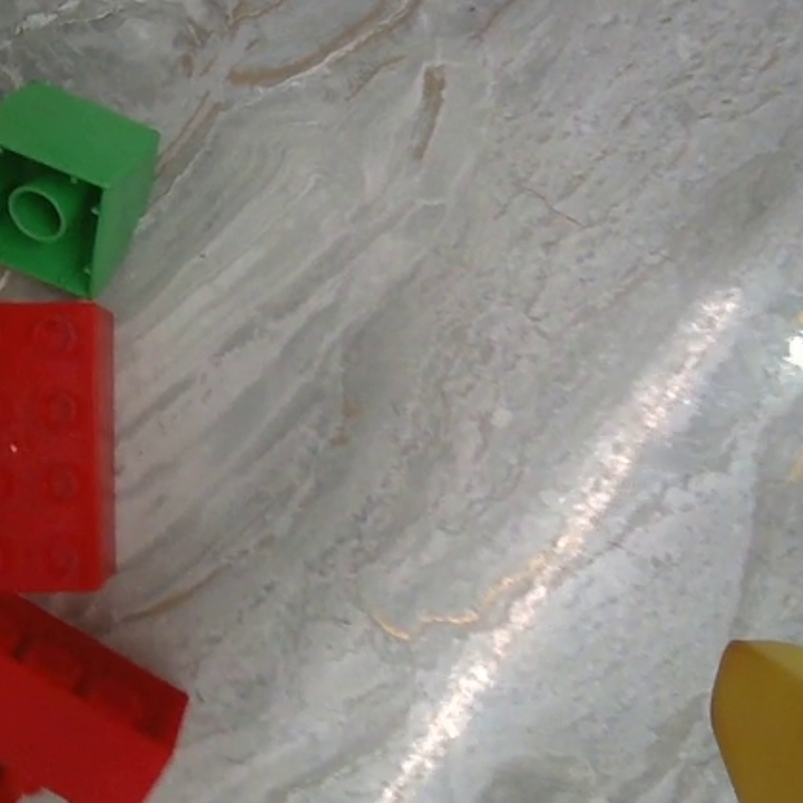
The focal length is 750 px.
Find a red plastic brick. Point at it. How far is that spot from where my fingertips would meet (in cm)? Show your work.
Where the fingertips would meet: pixel (340, 689), depth ~ 9.3 cm
Red plastic brick: pixel (35, 520), depth ~ 16.2 cm
Ahead = object depth - fingertip depth = 16.2 - 9.3 = 6.9 cm
Right of the fingertips ~ -6.5 cm
Down from the fingertips ~ -1.0 cm
Straight-line distance = sqrt(ahead**2 + right**2 + down**2) = sqrt(6.9**2 + (-6.5)**2 + (-1.0)**2) = 9.5 cm
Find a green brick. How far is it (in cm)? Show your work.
Location: (60, 171)
Edges: (13, 269), (84, 99)
Size in the image = sqrt((84 - 13)**2 + (269 - 99)**2) = 184 px
True size ~ 4.1 cm
Distance = focal length * true size / size in the image = 750 * 4.1 / 184 = 16.7 cm
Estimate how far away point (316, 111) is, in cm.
18.6
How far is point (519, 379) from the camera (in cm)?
19.0
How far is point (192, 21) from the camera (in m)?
0.184
